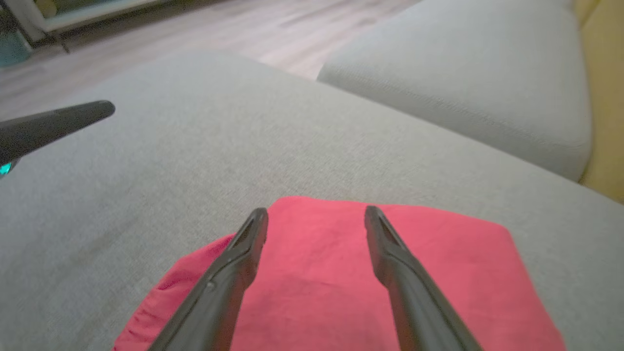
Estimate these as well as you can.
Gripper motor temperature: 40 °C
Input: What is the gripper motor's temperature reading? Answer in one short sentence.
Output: The gripper motor temperature reads 40 °C.
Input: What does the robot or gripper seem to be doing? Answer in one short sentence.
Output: It seems to be handling or getting ready to pick up a piece of red cloth.
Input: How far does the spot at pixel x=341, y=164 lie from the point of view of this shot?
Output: approx. 26.2 cm
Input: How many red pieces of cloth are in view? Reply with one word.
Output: One
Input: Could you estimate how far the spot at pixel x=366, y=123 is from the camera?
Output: approx. 32.0 cm
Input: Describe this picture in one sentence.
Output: Two dark gripper fingers are over a red piece of cloth on a grey padded surface, with a grey cushion and something yellow at the right and a pale floor behind.
